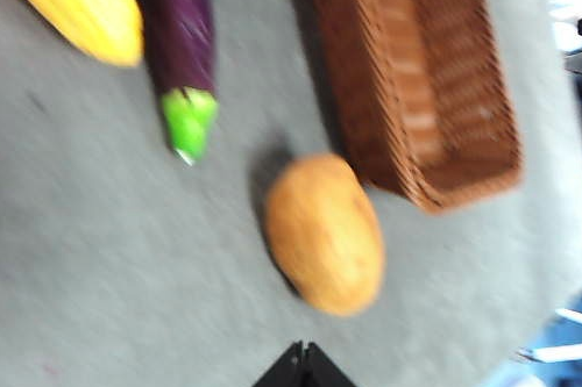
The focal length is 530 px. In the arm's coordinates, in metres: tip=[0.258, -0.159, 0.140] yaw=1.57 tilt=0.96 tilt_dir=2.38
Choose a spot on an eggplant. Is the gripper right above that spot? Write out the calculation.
Eggplant: at (174, 2)
Where the gripper would land: (86, 380)
Offset right in the image ≈ 0.008 m
Offset up in the image ≈ 0.170 m
Image right, in the arm's axes = (cos(yaw), sin(yaw)) = (cos(1.57), sin(1.57)) = (0.001, 1.000)
Image up, in the arm's axes = (-sin(yaw), cos(yaw)) = (-1.000, 0.001)
Move = offset right * image right + offset up * image up = 0.008 * (0.001, 1.000) + 0.170 * (-1.000, 0.001) = (-0.170, 0.008) m
Goal = tip + move = (0.258, -0.159) + (-0.170, 0.008) = (0.088, -0.151) m
Length of the move = sqrt((-0.170)^2 + 0.008^2) = 0.170 m
Lined up (within 0.02 m)? 0.170 >= 0.02, so no
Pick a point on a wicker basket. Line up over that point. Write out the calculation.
Wicker basket: at (417, 81)
Where the gripper would land: (86, 380)
Offset right in the image ≈ 0.255 m
Offset up in the image ≈ 0.256 m
Image right, in the arm's axes = (cos(yaw), sin(yaw)) = (cos(1.57), sin(1.57)) = (0.001, 1.000)
Image up, in the arm's axes = (-sin(yaw), cos(yaw)) = (-1.000, 0.001)
Move = offset right * image right + offset up * image up = 0.255 * (0.001, 1.000) + 0.256 * (-1.000, 0.001) = (-0.256, 0.255) m
Goal = tip + move = (0.258, -0.159) + (-0.256, 0.255) = (0.002, 0.096) m
Length of the move = sqrt((-0.256)^2 + 0.255^2) = 0.361 m
Lined up before the move (within 0.02 m)? 0.361 >= 0.02, so no
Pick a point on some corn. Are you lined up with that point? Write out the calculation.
Corn: at (91, 8)
Where the gripper would land: (86, 380)
Offset right in the image ≈ -0.029 m
Offset up in the image ≈ 0.145 m
Image right, in the arm's axes = (cos(yaw), sin(yaw)) = (cos(1.57), sin(1.57)) = (0.001, 1.000)
Image up, in the arm's axes = (-sin(yaw), cos(yaw)) = (-1.000, 0.001)
Move = offset right * image right + offset up * image up = -0.029 * (0.001, 1.000) + 0.145 * (-1.000, 0.001) = (-0.145, -0.029) m
Goal = tip + move = (0.258, -0.159) + (-0.145, -0.029) = (0.113, -0.188) m
Length of the move = sqrt((-0.145)^2 + (-0.029)^2) = 0.148 m
Lined up (within 0.02 m)? 0.148 >= 0.02, so no
